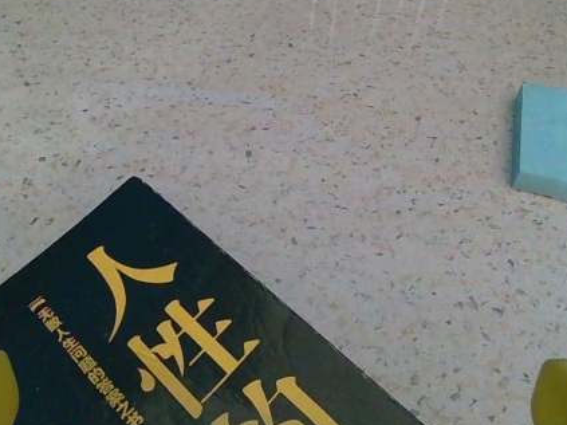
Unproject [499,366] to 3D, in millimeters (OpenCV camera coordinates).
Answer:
(76, 54, 188)

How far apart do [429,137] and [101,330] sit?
0.187 metres

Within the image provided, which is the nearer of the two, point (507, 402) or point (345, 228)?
point (507, 402)

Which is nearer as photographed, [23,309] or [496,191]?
[23,309]

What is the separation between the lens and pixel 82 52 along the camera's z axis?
12.16 inches

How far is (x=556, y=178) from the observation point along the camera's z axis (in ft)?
0.788

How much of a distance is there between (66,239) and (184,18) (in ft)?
0.696

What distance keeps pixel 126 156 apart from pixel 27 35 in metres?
0.139

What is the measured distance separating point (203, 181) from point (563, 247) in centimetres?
16.0

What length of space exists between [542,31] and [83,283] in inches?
13.16

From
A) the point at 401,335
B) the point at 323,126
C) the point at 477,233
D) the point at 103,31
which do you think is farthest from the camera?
the point at 103,31

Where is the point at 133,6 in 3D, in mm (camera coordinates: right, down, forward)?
(-103, -142, 350)

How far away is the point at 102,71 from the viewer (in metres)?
0.296

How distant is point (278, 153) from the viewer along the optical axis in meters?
0.256

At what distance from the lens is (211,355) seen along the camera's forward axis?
157 mm

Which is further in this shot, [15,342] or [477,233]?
[477,233]

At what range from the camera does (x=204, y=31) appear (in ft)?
1.085

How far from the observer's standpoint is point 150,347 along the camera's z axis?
16.0 centimetres

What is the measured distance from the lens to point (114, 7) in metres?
0.348

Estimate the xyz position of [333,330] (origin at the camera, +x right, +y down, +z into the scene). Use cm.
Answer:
(1.8, 4.3, 19.3)

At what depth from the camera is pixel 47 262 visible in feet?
0.582

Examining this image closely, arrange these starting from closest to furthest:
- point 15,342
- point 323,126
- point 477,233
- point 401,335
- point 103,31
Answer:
1. point 15,342
2. point 401,335
3. point 477,233
4. point 323,126
5. point 103,31
